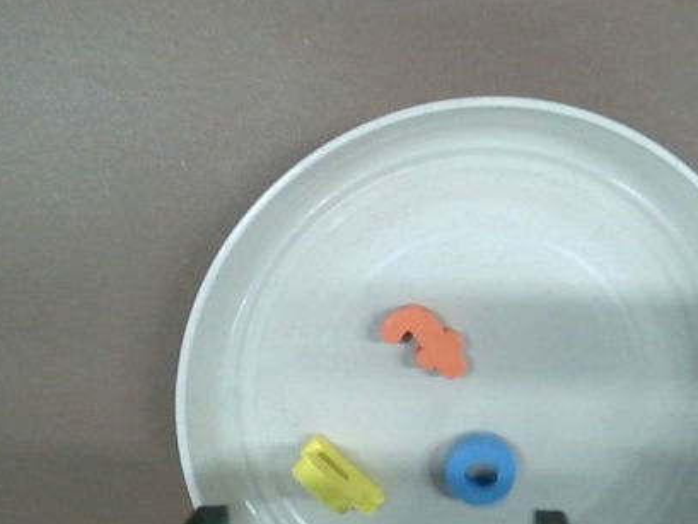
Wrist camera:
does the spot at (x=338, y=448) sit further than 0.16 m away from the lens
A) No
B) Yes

B)

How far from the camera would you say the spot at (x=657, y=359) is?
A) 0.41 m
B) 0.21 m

B)

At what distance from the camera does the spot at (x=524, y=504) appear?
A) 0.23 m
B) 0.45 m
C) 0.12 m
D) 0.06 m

A)

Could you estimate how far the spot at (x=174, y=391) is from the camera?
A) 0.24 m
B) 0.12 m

A)

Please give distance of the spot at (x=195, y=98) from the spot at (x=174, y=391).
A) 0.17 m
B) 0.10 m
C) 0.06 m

B)

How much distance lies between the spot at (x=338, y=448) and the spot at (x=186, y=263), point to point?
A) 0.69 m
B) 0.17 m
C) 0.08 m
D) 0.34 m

C)

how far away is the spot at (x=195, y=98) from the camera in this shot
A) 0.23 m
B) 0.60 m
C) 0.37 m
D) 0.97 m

A)

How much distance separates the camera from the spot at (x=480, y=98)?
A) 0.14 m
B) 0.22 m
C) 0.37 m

B)

